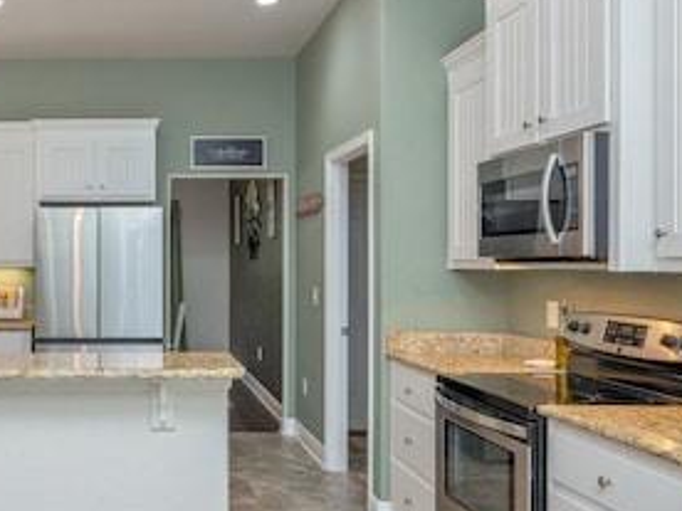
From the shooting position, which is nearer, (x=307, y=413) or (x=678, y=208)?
(x=678, y=208)

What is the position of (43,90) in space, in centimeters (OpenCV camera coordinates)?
(-227, -128, 530)

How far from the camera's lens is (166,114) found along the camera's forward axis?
18.1ft

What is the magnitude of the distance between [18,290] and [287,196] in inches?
86.7

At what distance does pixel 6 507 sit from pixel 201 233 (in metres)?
6.52

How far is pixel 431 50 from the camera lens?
3.93 metres

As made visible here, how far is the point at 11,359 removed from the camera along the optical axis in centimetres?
196

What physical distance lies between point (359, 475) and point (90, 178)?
271 centimetres

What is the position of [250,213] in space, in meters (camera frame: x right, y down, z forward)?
(-0.90, -0.40, 7.08)

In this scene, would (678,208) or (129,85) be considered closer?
(678,208)

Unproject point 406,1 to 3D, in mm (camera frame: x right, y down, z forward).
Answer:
(288, -1279, 3922)

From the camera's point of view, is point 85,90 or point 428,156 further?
point 85,90

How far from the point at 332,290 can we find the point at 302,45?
1.91 m

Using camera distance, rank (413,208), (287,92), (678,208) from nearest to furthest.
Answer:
(678,208) < (413,208) < (287,92)

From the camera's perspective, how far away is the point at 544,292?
3.67 metres

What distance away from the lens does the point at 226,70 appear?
5.68 metres

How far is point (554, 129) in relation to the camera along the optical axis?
9.29 feet

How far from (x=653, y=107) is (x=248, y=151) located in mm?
3584

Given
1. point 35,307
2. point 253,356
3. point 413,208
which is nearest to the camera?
point 413,208

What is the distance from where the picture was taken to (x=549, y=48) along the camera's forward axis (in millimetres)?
2867

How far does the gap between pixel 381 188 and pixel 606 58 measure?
1.50 m

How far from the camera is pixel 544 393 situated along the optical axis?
2783 mm

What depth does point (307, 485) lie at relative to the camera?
4495 mm
